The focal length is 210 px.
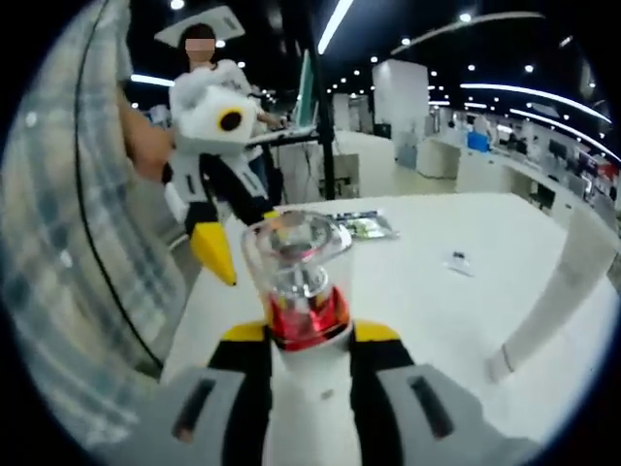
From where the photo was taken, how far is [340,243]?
0.231 feet

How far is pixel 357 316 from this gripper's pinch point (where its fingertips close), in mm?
117

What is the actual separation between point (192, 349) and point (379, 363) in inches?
8.93

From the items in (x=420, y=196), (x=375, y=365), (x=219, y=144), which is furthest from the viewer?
(x=420, y=196)

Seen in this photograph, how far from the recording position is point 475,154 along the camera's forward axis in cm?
179.8

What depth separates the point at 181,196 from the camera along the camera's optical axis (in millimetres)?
135

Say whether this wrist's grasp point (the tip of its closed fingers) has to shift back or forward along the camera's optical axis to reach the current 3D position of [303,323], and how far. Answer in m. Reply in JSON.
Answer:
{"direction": "back", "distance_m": 0.053}

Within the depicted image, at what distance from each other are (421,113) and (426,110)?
164 mm

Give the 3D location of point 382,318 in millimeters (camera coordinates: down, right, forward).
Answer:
(104, 86, 216)

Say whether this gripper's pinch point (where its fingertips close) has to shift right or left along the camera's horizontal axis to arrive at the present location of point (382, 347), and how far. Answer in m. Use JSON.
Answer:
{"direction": "right", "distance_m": 0.020}

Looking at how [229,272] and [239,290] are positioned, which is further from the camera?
[239,290]

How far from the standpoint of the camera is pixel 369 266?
0.991 feet

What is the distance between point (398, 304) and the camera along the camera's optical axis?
0.232 meters

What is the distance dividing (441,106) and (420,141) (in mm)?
2180

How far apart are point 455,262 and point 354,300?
0.643 feet

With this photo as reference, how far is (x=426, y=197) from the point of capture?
20.77 inches

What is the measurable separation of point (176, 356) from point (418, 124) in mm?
4563

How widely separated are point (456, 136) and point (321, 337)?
11.434ft

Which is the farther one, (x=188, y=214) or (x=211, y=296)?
(x=211, y=296)

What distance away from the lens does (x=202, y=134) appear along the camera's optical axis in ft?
0.472

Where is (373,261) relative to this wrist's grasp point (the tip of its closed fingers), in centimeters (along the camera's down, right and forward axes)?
(-0.8, 8.8, 18.4)

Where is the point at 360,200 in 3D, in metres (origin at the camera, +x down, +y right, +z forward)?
(-0.083, 0.132, 0.525)

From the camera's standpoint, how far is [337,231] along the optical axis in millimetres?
75

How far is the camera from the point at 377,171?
75.07 inches

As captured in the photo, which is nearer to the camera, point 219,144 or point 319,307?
point 319,307

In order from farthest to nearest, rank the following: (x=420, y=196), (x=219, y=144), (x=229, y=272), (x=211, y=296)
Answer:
1. (x=420, y=196)
2. (x=211, y=296)
3. (x=219, y=144)
4. (x=229, y=272)

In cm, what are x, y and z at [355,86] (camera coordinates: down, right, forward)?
(-369.5, 114.2, 413.6)
